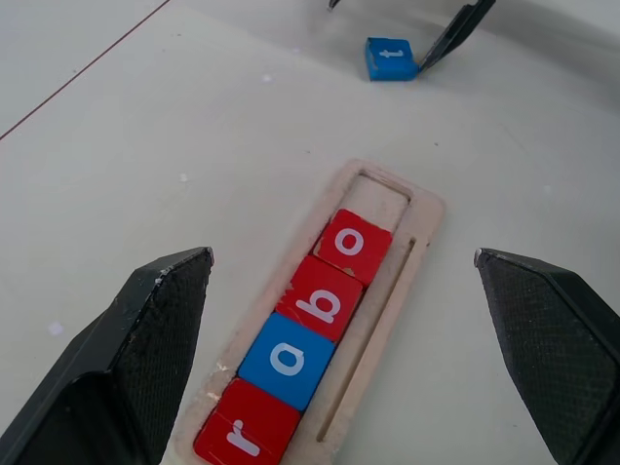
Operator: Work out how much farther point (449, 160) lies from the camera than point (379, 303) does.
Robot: Roughly 1.8 inches
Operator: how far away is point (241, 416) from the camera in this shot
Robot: Roughly 5.7 inches
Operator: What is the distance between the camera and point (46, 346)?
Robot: Roughly 6.0 inches
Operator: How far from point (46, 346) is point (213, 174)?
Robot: Roughly 4.1 inches
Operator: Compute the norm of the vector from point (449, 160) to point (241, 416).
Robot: Roughly 6.9 inches
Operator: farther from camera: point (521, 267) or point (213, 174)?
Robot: Point (213, 174)
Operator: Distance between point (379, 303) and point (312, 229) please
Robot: Roughly 1.9 inches
